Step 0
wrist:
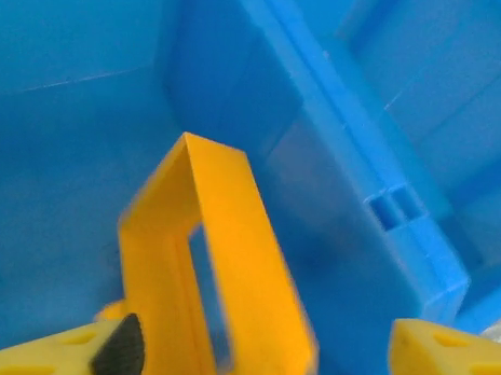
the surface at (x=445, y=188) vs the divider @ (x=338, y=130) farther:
surface at (x=445, y=188)
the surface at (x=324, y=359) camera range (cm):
18.9
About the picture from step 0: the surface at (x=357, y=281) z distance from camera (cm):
15.1
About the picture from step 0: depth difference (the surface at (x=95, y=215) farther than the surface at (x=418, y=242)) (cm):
8.5
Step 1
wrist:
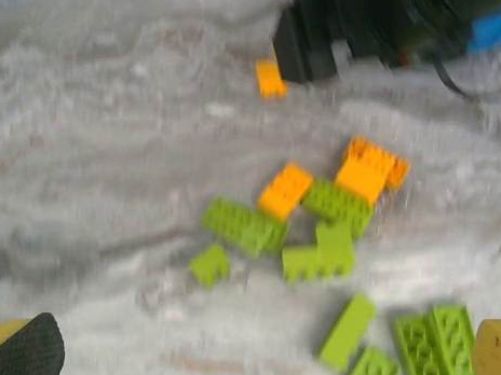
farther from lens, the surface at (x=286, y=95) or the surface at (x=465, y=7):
surface at (x=286, y=95)
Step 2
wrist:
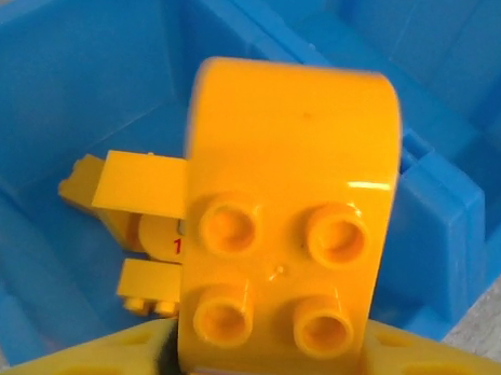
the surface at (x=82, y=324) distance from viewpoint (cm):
19.3
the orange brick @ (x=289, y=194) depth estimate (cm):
6.4
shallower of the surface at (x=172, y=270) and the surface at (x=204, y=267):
surface at (x=204, y=267)
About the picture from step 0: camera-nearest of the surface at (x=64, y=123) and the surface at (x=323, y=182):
surface at (x=323, y=182)
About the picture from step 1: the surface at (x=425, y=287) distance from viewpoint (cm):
39.4
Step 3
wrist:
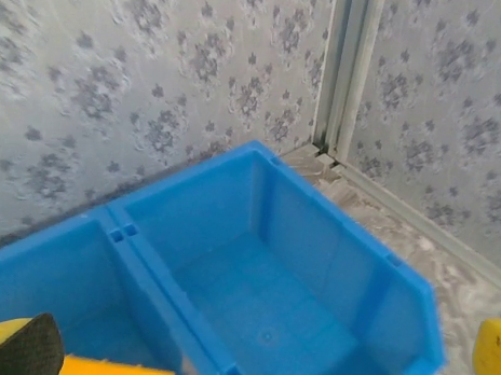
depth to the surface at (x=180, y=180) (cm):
36.0
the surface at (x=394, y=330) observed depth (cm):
32.8
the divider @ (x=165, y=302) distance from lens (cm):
27.6
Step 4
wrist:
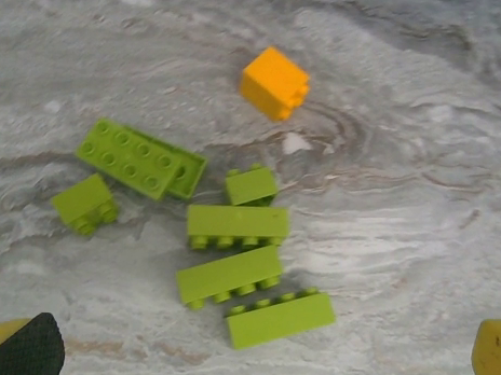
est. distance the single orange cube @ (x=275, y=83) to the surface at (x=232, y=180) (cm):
8.1
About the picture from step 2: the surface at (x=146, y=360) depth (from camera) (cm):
7.0
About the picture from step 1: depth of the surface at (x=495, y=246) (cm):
41.2
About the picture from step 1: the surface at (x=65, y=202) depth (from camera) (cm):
42.7
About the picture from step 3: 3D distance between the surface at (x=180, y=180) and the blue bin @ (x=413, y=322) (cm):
21.4
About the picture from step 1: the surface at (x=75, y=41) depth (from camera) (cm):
51.9
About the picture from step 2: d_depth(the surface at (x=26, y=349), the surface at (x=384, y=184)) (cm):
6.7
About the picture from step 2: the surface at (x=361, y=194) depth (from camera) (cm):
6.3
